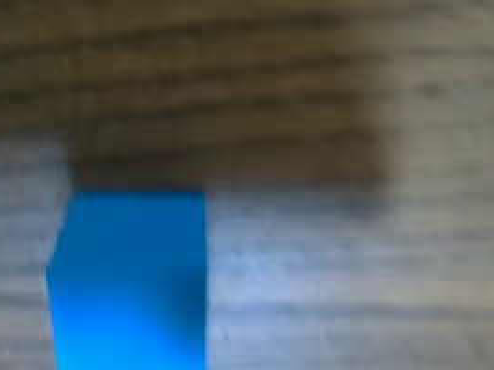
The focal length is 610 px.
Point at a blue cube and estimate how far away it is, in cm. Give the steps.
Location: (132, 293)
Edges: (49, 294), (208, 294)
Size in the image = 208 − 49 = 159 px
Actual size ≈ 2.6 cm
Distance = focal length × actual size ÷ size in the image = 610 × 2.6 ÷ 159 = 10.0 cm
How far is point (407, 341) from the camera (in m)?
0.139
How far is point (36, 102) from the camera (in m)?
0.110
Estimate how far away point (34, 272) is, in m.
0.127
